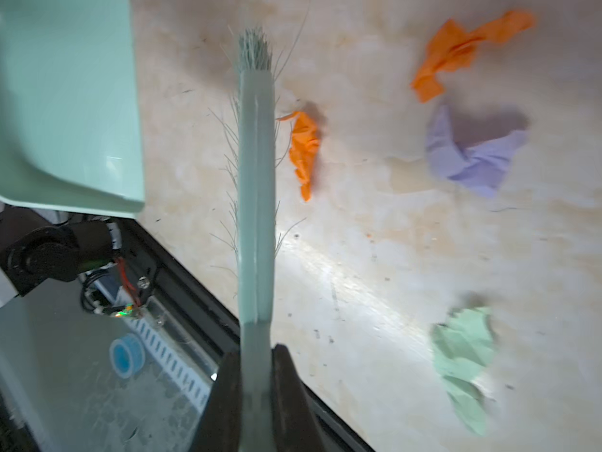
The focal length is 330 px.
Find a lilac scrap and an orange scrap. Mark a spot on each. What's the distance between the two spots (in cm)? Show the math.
Lilac scrap: at (477, 165), depth ~ 24.6 cm
Orange scrap: at (451, 49), depth ~ 24.2 cm
Gap in the image plane ~ 8.4 cm
Depth gap = 24.6 - 24.2 = 0.4 cm
Distance = sqrt(gap in the image plane**2 + depth gap**2) = sqrt(8.4**2 + 0.4**2) = 8.4 cm
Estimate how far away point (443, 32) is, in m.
0.240
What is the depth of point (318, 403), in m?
0.322
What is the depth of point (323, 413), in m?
0.318
